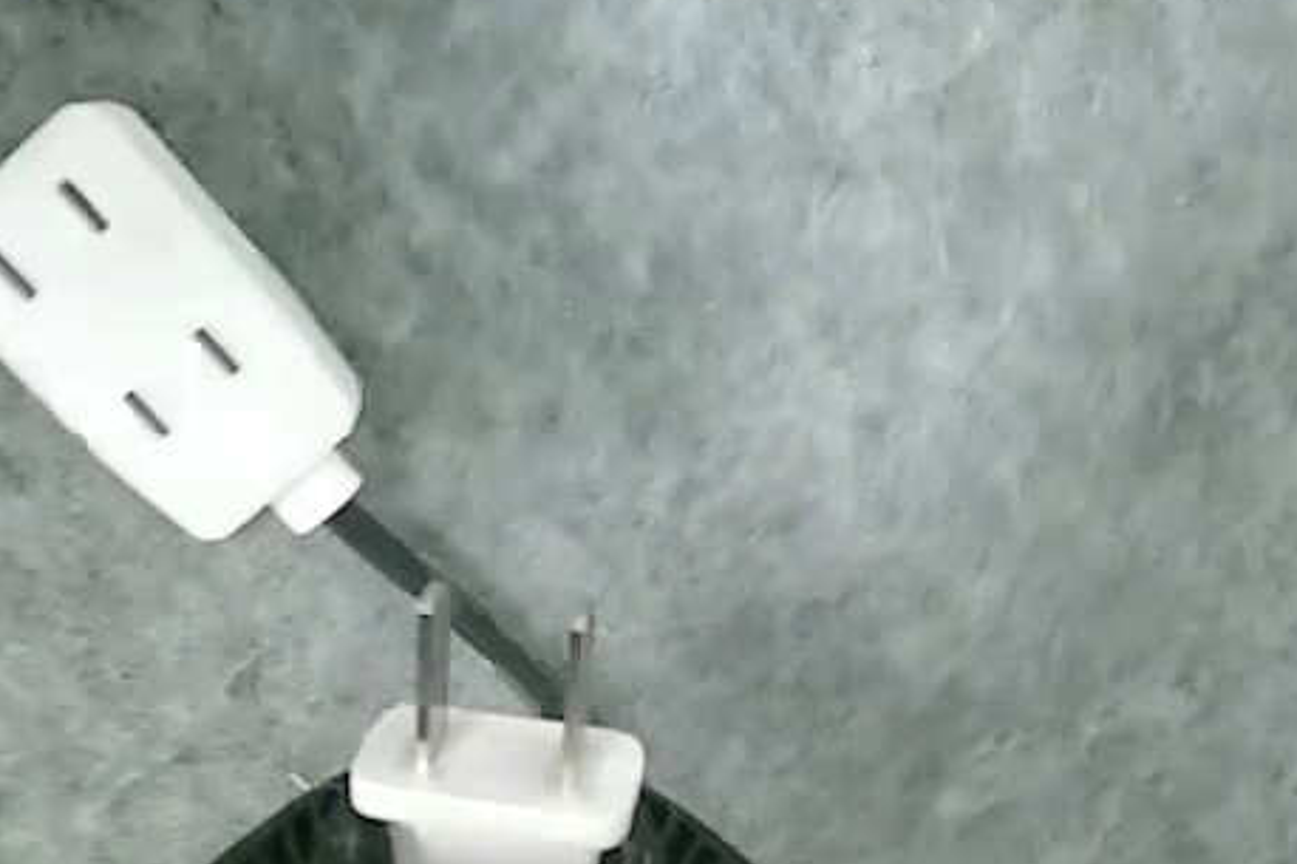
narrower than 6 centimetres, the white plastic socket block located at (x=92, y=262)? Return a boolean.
true

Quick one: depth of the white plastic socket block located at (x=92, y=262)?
~15.5 centimetres

